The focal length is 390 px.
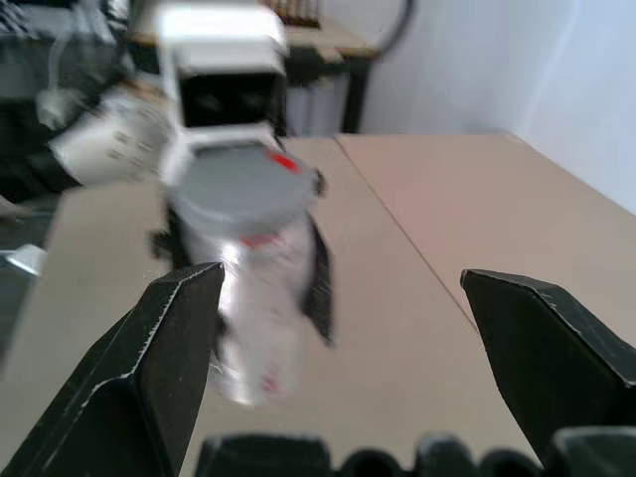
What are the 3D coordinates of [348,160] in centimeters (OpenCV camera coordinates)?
(5.8, -12.6, 63.8)

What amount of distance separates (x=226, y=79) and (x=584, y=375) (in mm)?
142

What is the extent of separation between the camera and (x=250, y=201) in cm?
12.7

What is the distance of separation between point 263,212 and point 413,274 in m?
0.335

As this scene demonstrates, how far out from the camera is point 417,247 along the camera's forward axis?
470mm

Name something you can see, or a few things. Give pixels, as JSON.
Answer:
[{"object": "jar", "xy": [261, 297]}]

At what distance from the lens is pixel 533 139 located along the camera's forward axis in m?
0.789

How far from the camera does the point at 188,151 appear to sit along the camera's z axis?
160 millimetres

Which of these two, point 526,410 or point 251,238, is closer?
point 526,410

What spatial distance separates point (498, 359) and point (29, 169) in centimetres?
27.6

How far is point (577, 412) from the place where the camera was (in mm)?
64

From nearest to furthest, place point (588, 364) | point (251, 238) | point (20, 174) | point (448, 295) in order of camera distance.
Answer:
1. point (588, 364)
2. point (251, 238)
3. point (20, 174)
4. point (448, 295)

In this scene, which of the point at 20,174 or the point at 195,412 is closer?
the point at 195,412

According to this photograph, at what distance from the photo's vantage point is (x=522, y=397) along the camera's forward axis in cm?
7.8

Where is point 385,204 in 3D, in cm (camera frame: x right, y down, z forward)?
(10.0, -4.6, 53.9)

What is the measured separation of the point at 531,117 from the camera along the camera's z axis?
2.593ft

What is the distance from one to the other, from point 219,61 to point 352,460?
0.450 ft

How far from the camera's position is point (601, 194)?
26.89 inches
